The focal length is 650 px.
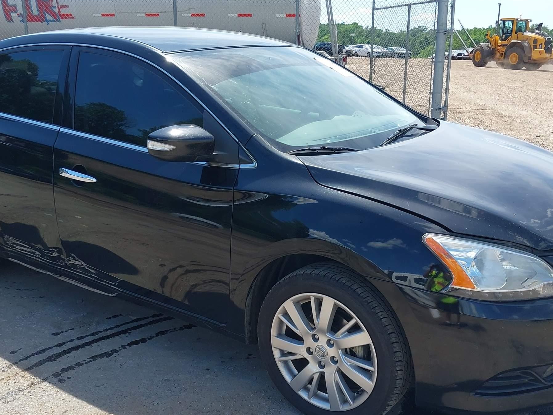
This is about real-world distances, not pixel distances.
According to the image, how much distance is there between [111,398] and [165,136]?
135cm

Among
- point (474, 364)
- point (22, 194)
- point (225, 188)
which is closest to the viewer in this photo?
point (474, 364)

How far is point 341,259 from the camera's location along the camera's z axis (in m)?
2.80

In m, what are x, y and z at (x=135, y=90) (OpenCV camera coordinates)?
(-0.78, -0.64, 3.60)

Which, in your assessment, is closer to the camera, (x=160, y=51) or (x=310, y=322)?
(x=310, y=322)

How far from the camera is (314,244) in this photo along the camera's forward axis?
2.85m

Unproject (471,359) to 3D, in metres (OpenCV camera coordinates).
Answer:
(0.79, 0.61, 2.60)

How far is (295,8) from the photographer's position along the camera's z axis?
1389 centimetres

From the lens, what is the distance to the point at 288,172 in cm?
304

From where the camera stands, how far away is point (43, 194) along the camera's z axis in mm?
3859

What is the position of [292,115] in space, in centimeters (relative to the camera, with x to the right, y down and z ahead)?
(9, -50, 352)

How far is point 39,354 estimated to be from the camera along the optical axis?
3.73 metres

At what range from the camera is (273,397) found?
10.7ft

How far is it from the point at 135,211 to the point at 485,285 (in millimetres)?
1820

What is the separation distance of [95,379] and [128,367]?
0.64 feet

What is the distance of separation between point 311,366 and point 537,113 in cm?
1524

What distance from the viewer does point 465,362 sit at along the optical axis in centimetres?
261

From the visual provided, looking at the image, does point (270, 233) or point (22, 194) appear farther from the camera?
point (22, 194)

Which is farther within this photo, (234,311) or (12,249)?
(12,249)

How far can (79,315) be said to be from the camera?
167 inches

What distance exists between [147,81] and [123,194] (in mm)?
628

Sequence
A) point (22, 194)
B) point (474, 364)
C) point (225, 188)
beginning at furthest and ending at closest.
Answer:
1. point (22, 194)
2. point (225, 188)
3. point (474, 364)

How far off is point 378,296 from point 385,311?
0.22 feet
